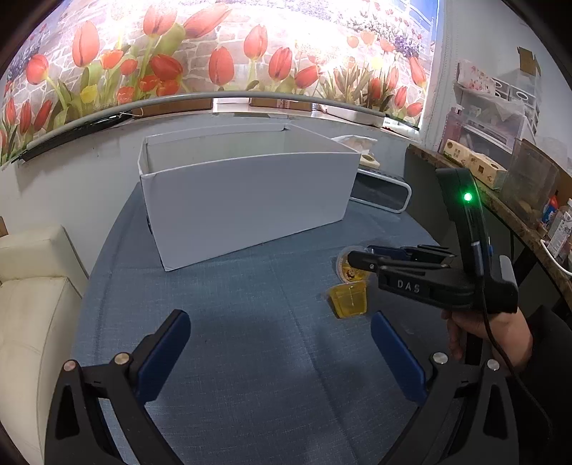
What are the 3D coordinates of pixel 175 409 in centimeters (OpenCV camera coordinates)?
(-8.5, 12.8, 12.5)

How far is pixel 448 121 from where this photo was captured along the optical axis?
23.05 inches

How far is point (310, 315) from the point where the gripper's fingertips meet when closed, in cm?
9.5

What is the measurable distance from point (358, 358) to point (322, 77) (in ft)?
2.053

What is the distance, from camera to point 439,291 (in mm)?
124

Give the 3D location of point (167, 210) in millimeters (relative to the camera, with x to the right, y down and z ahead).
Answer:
(-109, -36, 188)

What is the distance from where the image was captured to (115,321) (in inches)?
6.67

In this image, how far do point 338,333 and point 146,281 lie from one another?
217mm

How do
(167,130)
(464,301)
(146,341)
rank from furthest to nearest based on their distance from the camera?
1. (167,130)
2. (464,301)
3. (146,341)

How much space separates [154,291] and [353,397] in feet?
0.735

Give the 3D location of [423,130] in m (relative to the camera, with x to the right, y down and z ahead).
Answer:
(0.546, -0.452, 0.635)

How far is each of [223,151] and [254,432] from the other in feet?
1.369

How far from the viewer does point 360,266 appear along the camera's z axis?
22.0 cm

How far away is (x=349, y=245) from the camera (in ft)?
1.018

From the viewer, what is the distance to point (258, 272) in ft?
0.824

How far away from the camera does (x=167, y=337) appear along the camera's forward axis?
0.268ft

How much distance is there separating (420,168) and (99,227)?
119.6 centimetres

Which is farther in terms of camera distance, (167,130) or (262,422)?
(167,130)

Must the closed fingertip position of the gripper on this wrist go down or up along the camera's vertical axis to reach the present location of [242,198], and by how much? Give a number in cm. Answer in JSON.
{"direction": "up", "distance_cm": 8.7}

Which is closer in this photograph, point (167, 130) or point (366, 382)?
point (366, 382)

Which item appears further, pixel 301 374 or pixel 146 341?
pixel 301 374

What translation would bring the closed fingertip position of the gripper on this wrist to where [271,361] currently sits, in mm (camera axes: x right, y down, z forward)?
(-9, 64, 42)

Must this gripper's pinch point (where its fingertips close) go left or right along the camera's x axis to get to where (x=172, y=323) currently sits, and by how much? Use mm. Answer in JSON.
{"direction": "left", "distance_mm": 51}

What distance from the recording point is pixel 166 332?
0.271 ft

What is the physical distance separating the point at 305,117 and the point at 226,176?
1.447ft

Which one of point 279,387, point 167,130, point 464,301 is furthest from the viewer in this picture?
point 167,130

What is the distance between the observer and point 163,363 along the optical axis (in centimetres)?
7.4
